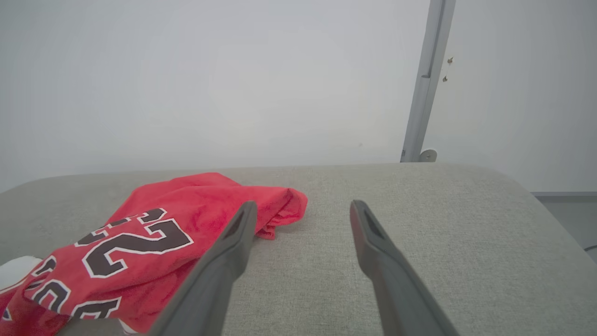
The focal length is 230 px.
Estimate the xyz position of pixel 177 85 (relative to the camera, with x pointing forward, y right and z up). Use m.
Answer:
(0.515, -0.270, 0.184)

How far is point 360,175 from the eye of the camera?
1.308 ft

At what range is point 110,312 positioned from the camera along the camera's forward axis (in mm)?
182

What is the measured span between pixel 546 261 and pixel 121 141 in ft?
2.850

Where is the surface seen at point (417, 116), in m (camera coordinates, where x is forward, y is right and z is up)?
(0.585, 0.306, 0.130)

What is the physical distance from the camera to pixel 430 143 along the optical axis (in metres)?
0.642

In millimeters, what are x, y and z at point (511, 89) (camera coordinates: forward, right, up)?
(537, 519, 188)

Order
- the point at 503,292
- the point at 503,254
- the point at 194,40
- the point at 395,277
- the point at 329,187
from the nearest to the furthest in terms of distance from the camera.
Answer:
the point at 395,277 → the point at 503,292 → the point at 503,254 → the point at 329,187 → the point at 194,40

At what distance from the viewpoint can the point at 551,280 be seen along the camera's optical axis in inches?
9.06

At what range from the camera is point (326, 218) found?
0.317m

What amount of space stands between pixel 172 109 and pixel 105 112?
0.181 metres

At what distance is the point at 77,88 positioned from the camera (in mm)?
528

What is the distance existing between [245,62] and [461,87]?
1.666ft

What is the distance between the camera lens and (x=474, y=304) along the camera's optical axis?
218 millimetres

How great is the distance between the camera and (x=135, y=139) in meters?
0.608

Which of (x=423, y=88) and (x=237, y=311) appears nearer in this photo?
(x=237, y=311)

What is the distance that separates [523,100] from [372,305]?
0.661 meters

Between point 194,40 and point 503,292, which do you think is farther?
point 194,40

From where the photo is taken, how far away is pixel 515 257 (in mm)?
256

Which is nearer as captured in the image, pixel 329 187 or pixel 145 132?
pixel 329 187

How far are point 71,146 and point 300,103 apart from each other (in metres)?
0.670

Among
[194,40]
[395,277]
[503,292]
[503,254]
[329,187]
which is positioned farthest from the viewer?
[194,40]

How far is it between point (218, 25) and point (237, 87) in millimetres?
123
